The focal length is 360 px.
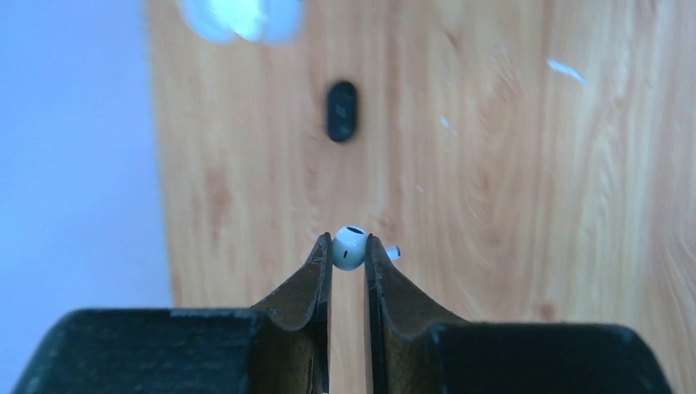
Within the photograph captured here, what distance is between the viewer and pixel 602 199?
0.29 m

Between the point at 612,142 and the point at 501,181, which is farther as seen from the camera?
the point at 501,181

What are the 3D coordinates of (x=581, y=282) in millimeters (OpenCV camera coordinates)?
(195, 71, 302)

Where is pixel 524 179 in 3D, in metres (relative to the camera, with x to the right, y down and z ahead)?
(0.151, -0.019, 0.314)

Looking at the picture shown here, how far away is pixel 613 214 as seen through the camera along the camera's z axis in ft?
0.93

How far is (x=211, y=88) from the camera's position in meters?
0.51

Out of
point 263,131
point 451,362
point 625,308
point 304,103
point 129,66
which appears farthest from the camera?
point 129,66

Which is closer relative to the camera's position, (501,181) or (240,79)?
(501,181)

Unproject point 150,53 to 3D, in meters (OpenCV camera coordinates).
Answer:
(-0.329, -0.237, 0.568)

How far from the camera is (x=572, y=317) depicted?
1.014 ft

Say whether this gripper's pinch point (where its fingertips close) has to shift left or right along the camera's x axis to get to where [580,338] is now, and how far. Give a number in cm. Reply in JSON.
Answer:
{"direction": "right", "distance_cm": 2.3}

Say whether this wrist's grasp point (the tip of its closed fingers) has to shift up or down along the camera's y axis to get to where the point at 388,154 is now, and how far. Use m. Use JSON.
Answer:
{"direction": "up", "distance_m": 0.066}

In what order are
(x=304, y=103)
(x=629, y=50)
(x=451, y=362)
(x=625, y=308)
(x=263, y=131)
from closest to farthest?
(x=451, y=362)
(x=629, y=50)
(x=625, y=308)
(x=304, y=103)
(x=263, y=131)

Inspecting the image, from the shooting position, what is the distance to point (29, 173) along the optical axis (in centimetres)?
45.8

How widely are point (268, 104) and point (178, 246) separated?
0.31m

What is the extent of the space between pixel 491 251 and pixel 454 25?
0.21 metres

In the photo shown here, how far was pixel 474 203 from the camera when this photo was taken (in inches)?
13.36

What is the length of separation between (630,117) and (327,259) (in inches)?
11.15

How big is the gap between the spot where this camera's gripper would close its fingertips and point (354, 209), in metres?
0.26

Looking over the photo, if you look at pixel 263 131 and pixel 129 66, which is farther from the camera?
pixel 129 66

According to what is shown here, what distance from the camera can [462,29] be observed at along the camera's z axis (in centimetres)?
32.4

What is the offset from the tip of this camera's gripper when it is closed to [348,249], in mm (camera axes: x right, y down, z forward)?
(-1, 3, 1)

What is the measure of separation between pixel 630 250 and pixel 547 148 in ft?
0.34

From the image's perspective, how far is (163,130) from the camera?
57.7 cm

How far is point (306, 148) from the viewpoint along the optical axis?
434 mm

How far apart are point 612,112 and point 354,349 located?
362 mm

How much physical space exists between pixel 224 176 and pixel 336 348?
28.7 centimetres
